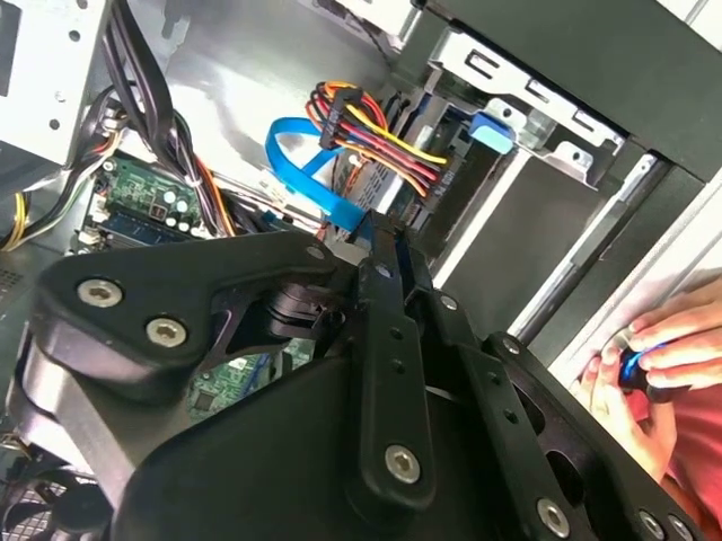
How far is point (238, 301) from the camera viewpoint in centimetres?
9.6

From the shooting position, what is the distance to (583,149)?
6.99 inches

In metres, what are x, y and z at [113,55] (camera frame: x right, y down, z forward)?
(-0.102, -0.087, 0.183)

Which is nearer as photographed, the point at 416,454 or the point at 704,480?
the point at 416,454

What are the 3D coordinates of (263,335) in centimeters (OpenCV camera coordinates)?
(-2.4, 1.7, 11.0)

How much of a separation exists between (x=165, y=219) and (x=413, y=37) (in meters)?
0.24

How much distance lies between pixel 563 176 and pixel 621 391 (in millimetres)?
264

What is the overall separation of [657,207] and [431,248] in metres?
0.09

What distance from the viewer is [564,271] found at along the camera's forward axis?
19.4 centimetres

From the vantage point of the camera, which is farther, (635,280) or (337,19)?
(635,280)

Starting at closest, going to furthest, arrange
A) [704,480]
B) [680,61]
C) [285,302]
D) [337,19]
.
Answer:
[285,302], [680,61], [337,19], [704,480]

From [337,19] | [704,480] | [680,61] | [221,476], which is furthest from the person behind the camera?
[704,480]

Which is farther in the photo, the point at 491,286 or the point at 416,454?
the point at 491,286

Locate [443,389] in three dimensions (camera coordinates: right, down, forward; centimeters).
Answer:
(2.0, 2.9, 10.4)

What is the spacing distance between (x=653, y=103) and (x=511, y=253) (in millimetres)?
117

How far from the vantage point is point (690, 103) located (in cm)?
15.8

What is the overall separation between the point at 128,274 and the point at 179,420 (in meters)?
0.03

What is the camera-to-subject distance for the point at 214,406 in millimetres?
409

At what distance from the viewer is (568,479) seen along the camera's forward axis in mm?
97

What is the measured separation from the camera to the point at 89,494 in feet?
1.07

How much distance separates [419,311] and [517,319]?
0.09 meters

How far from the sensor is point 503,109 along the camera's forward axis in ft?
0.55

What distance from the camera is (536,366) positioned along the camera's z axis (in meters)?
0.12
